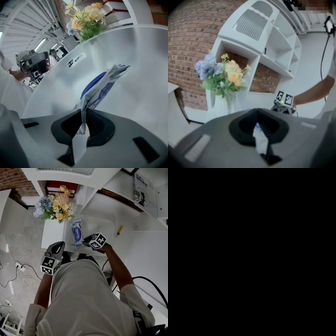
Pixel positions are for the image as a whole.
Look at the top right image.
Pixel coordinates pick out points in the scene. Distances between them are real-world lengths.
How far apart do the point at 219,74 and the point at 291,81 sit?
918 mm

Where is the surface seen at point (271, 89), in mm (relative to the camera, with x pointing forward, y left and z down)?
(963, -401, 119)

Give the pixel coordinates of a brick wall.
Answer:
(181, 49)

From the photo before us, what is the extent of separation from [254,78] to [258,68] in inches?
5.99

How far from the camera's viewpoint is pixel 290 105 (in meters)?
0.188

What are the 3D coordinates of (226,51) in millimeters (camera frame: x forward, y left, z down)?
(472, 288, -365)

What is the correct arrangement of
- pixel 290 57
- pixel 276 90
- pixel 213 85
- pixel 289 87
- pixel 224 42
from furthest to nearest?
pixel 276 90 → pixel 289 87 → pixel 290 57 → pixel 224 42 → pixel 213 85

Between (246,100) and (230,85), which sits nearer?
(230,85)

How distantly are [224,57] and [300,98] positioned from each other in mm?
457

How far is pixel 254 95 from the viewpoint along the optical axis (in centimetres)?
34.8

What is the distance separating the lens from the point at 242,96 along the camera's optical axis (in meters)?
0.300

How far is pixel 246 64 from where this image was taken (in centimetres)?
61.0

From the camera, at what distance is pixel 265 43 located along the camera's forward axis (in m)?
0.283

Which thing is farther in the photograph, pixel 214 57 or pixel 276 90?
pixel 276 90

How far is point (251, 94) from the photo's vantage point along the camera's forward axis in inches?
13.08

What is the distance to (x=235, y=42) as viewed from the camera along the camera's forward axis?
9.31 inches

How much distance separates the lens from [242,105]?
33.0 cm

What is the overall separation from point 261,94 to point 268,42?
2.212 ft
